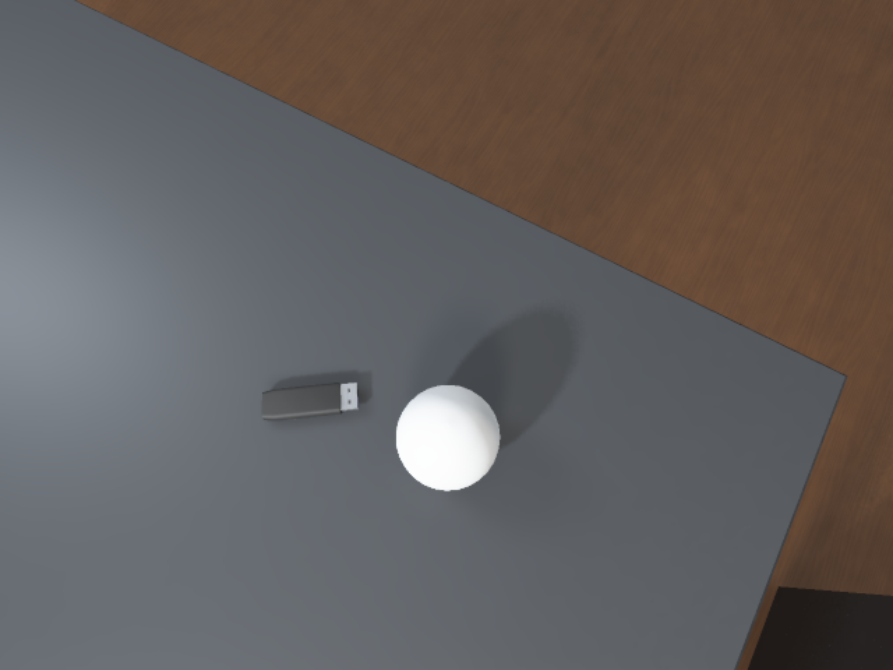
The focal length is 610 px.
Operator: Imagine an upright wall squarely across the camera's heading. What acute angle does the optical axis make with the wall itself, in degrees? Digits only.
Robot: 20
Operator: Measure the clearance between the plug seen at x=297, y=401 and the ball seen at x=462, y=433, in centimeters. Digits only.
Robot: 3.0
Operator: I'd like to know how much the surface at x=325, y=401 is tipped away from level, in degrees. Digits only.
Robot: 0
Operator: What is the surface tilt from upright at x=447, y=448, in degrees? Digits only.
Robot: 67
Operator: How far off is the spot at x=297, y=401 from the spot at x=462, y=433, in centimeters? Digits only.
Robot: 9.9
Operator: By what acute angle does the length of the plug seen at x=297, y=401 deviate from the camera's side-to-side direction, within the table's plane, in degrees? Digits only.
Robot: 6
